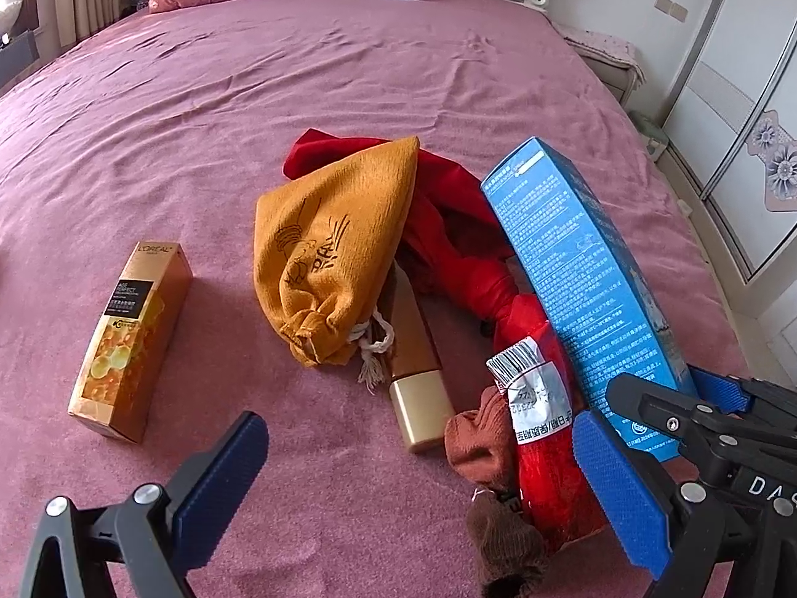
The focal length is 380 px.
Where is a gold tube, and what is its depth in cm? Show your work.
Position in the image: (416, 371)
Edges: (388, 364), (436, 350)
Span in pixels = √((436 − 388)² + (364 − 350)²) = 50 px
Actual span ≈ 2.6 cm
Depth = focal length × actual span / span in pixels = 380 × 2.6 / 50 = 19.8 cm
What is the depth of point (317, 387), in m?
0.208
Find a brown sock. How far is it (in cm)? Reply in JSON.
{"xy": [498, 550], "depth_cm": 11.6}
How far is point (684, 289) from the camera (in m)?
0.316
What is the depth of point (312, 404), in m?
0.201
